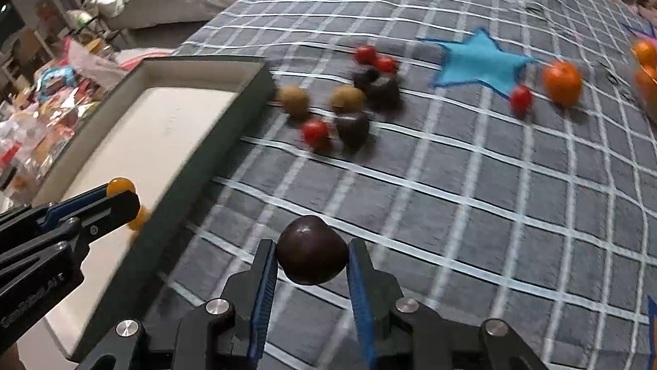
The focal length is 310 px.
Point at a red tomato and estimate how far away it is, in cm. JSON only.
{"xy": [521, 97], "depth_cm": 19.1}
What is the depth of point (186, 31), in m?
1.728
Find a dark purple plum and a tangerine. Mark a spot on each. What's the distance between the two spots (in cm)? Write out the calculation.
Dark purple plum: at (313, 254), depth ≈ 11.2 cm
Tangerine: at (561, 81), depth ≈ 17.8 cm
Offset in the image plane ≈ 23.2 cm
Depth offset = 17.8 − 11.2 = 6.6 cm
Distance = √(offset in the image plane² + depth offset²) = √(23.2² + 6.6²) = 24.1 cm
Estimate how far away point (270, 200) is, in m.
0.209
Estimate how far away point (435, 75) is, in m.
0.244
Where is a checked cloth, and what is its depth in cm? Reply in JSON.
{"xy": [490, 210], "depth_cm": 16.6}
